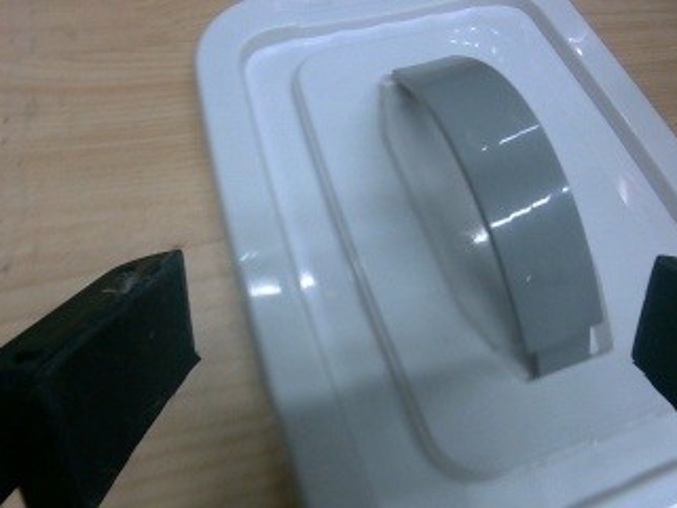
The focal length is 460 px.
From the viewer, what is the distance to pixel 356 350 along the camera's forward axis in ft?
0.484

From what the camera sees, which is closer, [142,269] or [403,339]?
[142,269]

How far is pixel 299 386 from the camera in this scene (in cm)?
14.3

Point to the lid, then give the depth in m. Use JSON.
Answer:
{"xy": [271, 307], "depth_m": 0.152}

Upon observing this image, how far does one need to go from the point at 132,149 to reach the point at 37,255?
0.050 metres

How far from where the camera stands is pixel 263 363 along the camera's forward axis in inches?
5.73

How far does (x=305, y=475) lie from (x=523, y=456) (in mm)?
66

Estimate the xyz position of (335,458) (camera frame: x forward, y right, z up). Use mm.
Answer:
(134, -1, -60)

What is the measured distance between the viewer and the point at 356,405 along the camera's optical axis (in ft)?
0.461

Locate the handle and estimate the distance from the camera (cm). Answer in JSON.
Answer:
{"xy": [498, 200], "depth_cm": 11.5}

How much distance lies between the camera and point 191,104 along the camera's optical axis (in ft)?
0.616

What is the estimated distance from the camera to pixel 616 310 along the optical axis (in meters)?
0.153

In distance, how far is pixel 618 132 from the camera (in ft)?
0.606

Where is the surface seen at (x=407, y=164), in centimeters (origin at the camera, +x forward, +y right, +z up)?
(17.6, 2.7, 3.5)

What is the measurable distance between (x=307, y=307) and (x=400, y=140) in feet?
0.251

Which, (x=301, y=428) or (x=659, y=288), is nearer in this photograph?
(x=659, y=288)

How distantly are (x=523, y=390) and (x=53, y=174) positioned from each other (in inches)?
7.13

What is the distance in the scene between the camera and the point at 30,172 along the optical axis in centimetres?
17.4

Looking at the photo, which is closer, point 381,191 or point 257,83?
point 381,191
